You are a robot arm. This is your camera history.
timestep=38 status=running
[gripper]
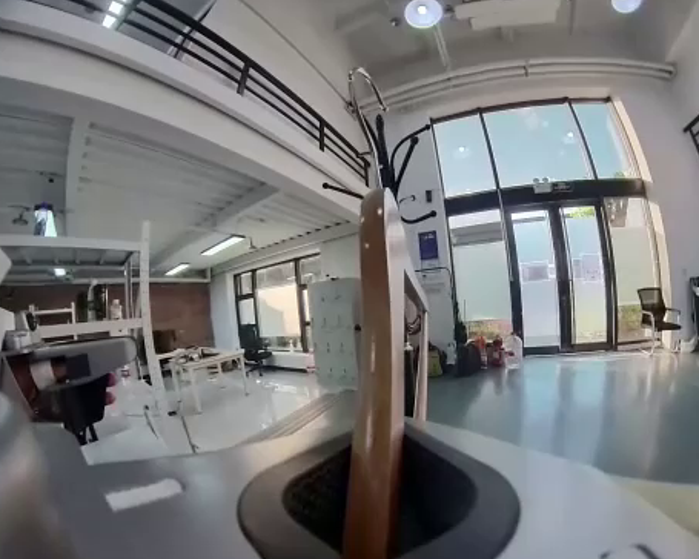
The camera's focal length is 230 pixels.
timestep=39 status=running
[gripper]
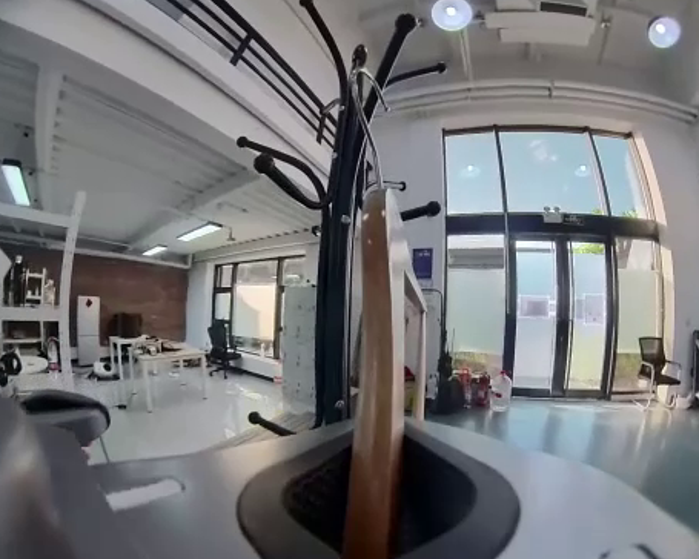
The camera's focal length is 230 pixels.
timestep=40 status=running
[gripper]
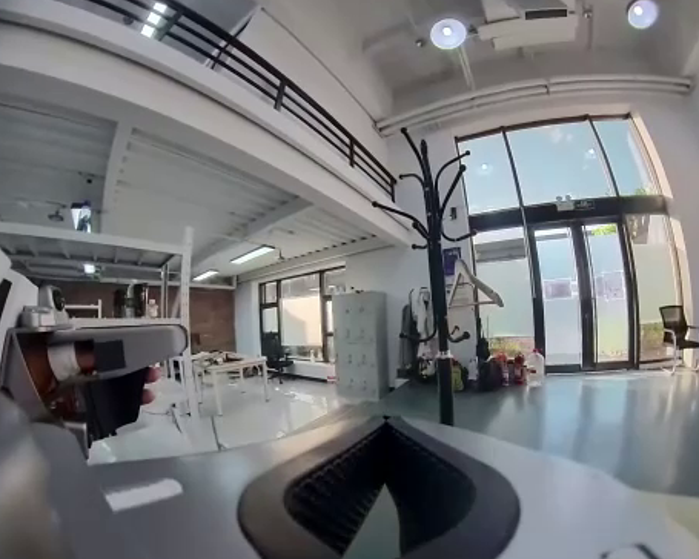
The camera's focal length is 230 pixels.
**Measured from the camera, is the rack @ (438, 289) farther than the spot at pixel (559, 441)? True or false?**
false

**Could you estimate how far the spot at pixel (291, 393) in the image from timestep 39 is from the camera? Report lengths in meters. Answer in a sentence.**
It's 3.39m away.

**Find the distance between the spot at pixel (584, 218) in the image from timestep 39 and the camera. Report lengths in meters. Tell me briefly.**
2.32m or so.

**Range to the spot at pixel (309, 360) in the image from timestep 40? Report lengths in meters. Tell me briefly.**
Close to 5.00m.

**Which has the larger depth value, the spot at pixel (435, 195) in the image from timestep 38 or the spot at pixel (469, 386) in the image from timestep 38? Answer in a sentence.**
The spot at pixel (435, 195) in the image from timestep 38 is farther.

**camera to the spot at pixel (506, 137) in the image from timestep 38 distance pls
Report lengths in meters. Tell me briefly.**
About 3.10m from the camera.

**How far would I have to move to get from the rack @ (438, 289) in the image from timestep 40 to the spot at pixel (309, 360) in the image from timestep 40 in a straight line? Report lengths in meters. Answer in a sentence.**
The distance is about 4.79m.

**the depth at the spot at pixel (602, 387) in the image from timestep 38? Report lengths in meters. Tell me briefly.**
Close to 1.39m.

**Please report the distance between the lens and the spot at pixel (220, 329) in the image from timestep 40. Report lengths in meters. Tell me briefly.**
About 5.35m.

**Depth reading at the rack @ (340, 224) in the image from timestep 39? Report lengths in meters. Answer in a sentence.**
It's about 0.32m away.

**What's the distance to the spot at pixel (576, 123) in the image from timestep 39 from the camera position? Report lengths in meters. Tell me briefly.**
Close to 2.34m.

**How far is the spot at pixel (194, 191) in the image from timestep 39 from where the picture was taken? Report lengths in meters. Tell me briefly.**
Looks like 2.75m.

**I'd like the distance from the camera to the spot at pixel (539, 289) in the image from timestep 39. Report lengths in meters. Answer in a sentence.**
The camera is 2.59m from the spot at pixel (539, 289) in the image from timestep 39.

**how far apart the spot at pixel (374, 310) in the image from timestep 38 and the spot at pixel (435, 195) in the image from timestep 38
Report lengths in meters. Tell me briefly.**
Looks like 3.92m.

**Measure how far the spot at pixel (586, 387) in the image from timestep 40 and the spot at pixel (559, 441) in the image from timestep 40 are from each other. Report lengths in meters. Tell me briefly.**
About 1.52m.

